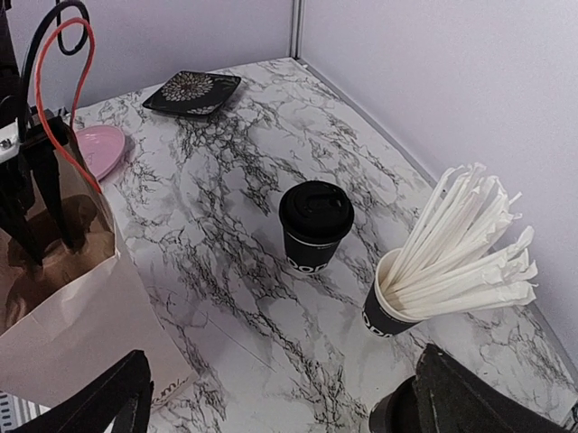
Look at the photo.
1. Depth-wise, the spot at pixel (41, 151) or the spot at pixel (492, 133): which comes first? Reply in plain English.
Of the two, the spot at pixel (41, 151) and the spot at pixel (492, 133), the one nearest the camera is the spot at pixel (41, 151).
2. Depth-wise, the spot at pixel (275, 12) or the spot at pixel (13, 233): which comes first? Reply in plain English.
Of the two, the spot at pixel (275, 12) and the spot at pixel (13, 233), the one nearest the camera is the spot at pixel (13, 233).
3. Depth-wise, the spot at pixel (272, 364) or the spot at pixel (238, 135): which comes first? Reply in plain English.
Of the two, the spot at pixel (272, 364) and the spot at pixel (238, 135), the one nearest the camera is the spot at pixel (272, 364).
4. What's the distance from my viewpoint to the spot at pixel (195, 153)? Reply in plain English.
The spot at pixel (195, 153) lies at roughly 58.4 centimetres from the camera.
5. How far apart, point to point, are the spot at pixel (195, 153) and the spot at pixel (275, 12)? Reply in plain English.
The spot at pixel (195, 153) and the spot at pixel (275, 12) sit about 55.7 centimetres from each other.
